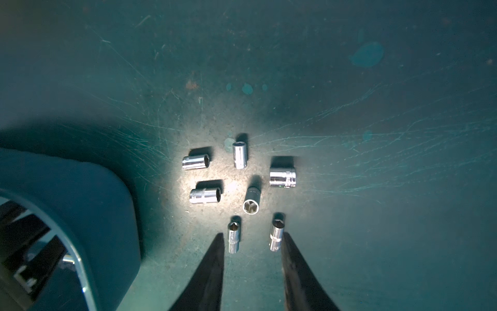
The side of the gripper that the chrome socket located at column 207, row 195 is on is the left.
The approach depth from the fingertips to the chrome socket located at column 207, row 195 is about 2.4 in.
